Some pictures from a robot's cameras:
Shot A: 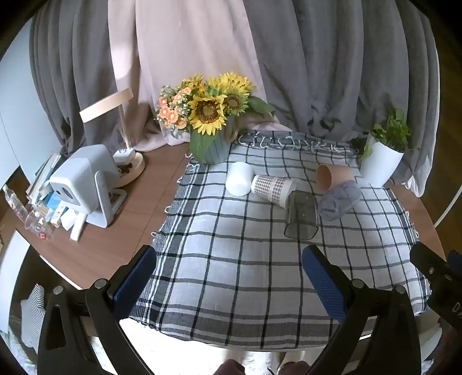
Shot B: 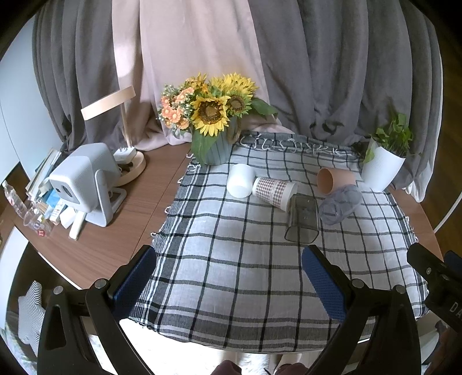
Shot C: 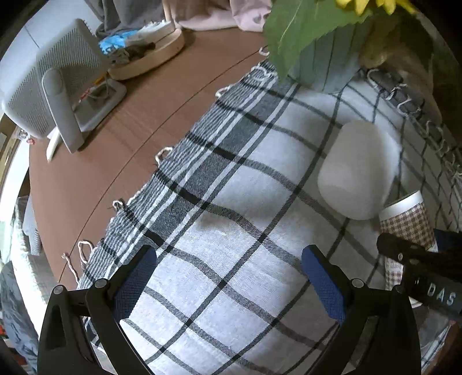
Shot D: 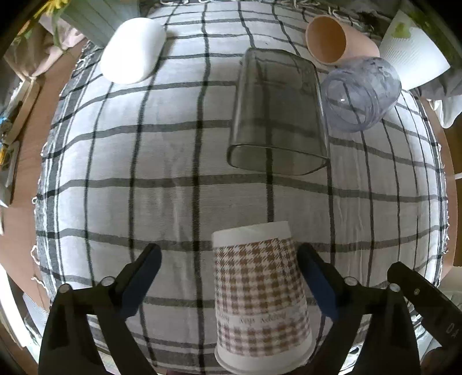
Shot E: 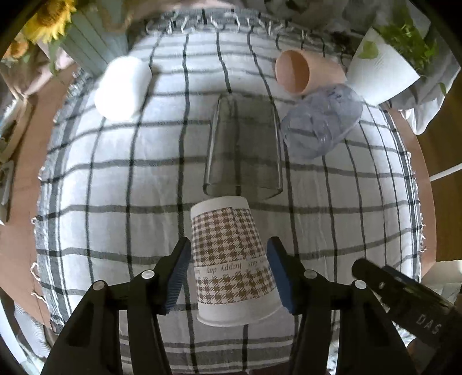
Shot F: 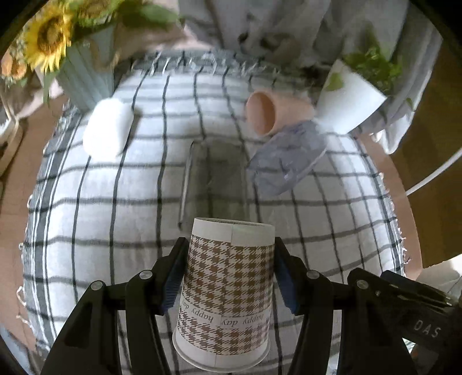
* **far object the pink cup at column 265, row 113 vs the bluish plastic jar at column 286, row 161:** The pink cup
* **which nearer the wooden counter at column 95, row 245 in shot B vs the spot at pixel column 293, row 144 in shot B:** The wooden counter at column 95, row 245 in shot B
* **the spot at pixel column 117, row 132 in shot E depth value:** 18 centimetres
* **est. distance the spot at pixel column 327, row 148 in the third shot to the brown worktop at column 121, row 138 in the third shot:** 25 centimetres
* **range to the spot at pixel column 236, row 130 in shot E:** 14 centimetres
